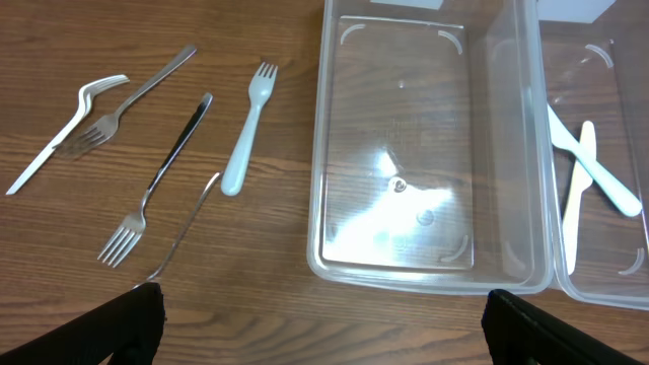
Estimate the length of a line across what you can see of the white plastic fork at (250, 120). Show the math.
Physical size: about 16.0 cm
Endpoints: (227, 195), (268, 63)
Size in pixels = sqrt((268 - 227)^2 + (195 - 63)^2) = 138 px
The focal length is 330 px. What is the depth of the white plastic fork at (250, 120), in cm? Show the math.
Distance from the camera = focal length * physical size / size in pixels = 330 * 16.0 / 138 = 38.3 cm
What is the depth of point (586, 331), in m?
0.33
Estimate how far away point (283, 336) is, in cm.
31.6
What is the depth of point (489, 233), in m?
0.35
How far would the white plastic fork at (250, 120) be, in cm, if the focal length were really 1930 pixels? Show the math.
Distance from the camera = focal length * physical size / size in pixels = 1930 * 16.0 / 138 = 223.8 cm
